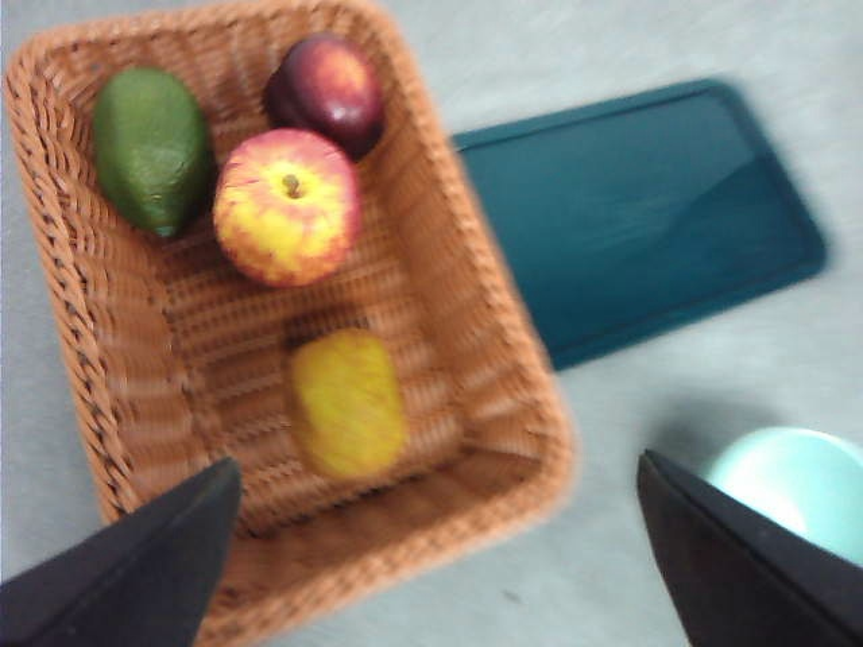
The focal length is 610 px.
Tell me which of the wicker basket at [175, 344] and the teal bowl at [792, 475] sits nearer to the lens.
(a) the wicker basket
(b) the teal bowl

(a)

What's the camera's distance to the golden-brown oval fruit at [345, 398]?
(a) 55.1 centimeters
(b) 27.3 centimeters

(b)

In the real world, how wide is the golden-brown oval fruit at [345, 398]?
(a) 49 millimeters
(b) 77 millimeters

(a)

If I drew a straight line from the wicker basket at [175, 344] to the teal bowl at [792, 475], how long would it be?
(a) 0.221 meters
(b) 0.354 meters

(b)

